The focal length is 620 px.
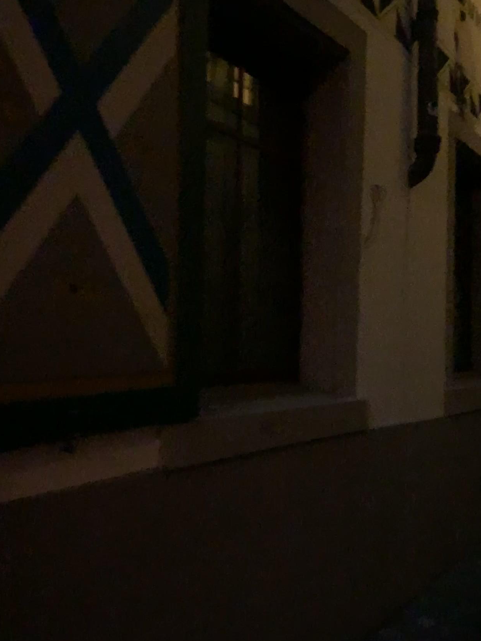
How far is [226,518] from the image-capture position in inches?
78.6

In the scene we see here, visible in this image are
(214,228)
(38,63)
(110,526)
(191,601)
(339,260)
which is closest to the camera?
(38,63)

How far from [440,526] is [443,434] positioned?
52 centimetres

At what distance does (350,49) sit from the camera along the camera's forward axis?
272cm

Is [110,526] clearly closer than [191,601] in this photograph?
Yes

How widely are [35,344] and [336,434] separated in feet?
5.01

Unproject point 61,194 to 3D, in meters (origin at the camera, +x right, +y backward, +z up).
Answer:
(-0.43, -1.45, 0.30)

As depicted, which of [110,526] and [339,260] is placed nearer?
[110,526]

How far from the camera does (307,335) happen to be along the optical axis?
272cm

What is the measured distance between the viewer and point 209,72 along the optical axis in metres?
2.65

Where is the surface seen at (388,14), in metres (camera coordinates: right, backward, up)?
(0.73, -3.03, 1.52)

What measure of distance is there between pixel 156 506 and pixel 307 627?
104 cm

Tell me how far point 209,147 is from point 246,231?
1.31 feet

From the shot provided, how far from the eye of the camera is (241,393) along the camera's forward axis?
231 cm

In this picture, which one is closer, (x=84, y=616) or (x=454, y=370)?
(x=84, y=616)

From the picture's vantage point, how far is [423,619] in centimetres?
290

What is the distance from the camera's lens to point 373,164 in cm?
295

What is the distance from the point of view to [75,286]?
4.87 ft

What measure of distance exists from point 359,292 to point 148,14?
1.58m

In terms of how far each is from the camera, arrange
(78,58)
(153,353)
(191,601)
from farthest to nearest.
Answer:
1. (191,601)
2. (153,353)
3. (78,58)

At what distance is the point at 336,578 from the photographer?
2.58 metres

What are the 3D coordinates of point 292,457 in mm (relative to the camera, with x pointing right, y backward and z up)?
(195, -2326, -509)

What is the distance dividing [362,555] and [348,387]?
0.75 m
